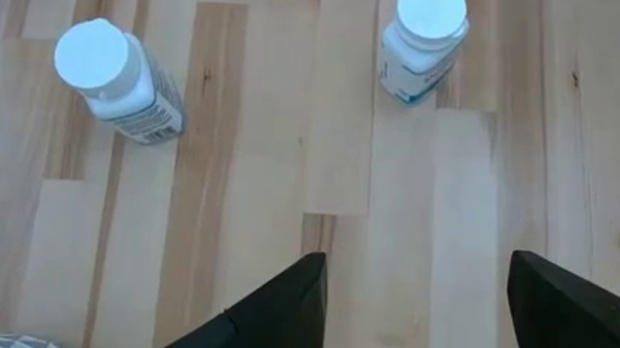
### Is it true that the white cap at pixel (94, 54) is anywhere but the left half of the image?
no

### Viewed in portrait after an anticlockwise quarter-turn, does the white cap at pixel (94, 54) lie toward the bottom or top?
bottom

